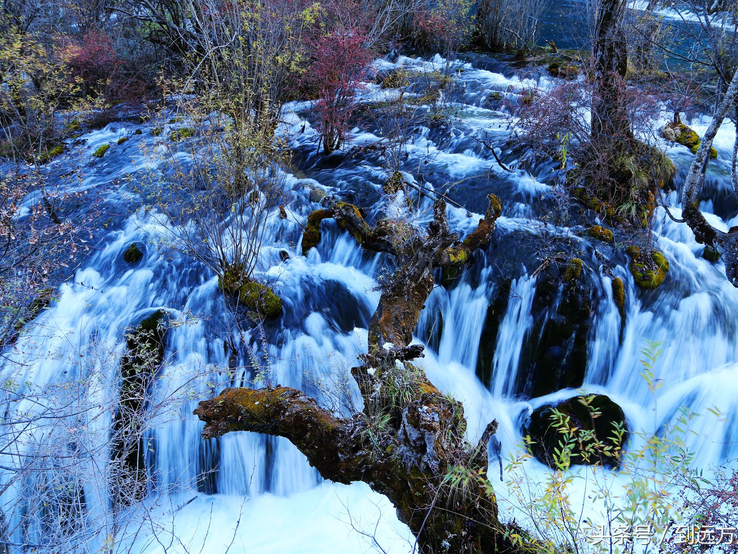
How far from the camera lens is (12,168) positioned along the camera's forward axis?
913 cm

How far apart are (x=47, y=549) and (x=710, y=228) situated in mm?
7484

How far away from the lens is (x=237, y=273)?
21.0 feet

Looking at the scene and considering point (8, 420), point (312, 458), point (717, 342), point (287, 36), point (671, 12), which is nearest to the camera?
point (312, 458)

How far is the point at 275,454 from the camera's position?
5.69m

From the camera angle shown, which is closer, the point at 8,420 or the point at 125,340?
the point at 8,420

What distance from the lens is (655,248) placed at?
6.92 metres

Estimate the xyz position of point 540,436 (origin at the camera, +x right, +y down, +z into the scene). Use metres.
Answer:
(2.16, 2.01, 5.94)

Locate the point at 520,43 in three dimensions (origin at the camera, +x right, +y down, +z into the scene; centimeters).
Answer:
(484, -744, 1511)

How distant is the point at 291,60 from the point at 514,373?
7.10m

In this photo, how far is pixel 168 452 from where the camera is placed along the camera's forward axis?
219 inches

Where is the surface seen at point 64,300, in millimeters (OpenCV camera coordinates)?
(-4375, 336, 6922)

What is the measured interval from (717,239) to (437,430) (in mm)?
4433

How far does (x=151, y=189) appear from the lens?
8216mm

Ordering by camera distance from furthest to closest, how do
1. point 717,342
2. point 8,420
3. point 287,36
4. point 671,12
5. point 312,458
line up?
point 671,12 → point 287,36 → point 717,342 → point 8,420 → point 312,458

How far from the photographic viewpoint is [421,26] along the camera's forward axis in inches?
561

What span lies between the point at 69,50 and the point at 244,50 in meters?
5.30

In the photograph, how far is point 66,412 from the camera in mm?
4964

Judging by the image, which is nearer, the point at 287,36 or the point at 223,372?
the point at 223,372

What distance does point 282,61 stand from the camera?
8149 millimetres

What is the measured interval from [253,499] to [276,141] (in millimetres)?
4428

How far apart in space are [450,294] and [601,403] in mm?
2351
